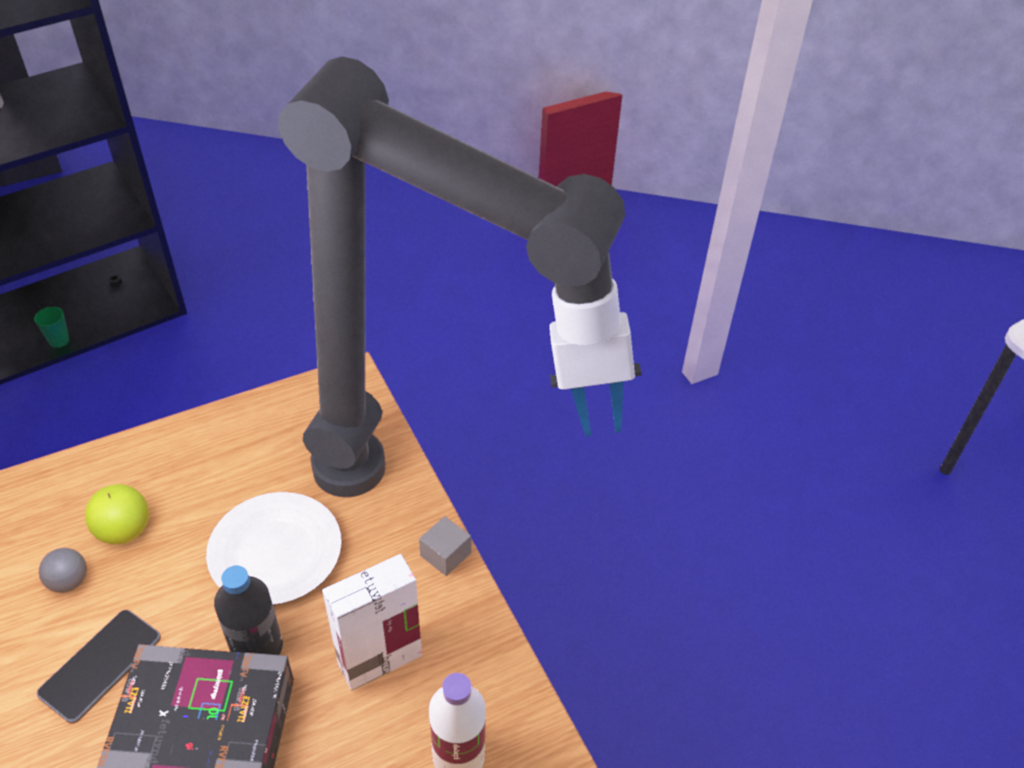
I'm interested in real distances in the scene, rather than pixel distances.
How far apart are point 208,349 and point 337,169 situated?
1817 mm

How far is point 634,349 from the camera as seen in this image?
2.768m

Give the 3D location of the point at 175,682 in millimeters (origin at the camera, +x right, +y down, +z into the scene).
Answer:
(-384, 341, 1196)

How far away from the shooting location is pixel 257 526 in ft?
4.622

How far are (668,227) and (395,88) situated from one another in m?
0.915

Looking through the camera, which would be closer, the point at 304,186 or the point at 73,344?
the point at 73,344

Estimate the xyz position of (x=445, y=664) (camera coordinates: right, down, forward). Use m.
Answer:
(-0.082, 0.344, 1.286)

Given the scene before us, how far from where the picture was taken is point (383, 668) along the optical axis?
126.3cm

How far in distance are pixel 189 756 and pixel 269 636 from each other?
6.31 inches

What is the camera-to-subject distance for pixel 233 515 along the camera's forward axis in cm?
140.5

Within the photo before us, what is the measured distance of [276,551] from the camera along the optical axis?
4.540 ft

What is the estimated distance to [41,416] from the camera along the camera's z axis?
2562 mm

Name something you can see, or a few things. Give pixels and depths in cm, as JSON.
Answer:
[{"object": "bottle", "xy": [247, 613], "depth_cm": 119.0}, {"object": "box", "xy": [374, 621], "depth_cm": 117.6}]

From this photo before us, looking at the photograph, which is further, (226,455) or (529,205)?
(226,455)

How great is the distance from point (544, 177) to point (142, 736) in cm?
221.8

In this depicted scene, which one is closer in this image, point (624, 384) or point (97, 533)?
point (97, 533)

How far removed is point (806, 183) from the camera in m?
3.073

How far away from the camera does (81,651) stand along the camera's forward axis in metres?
1.276
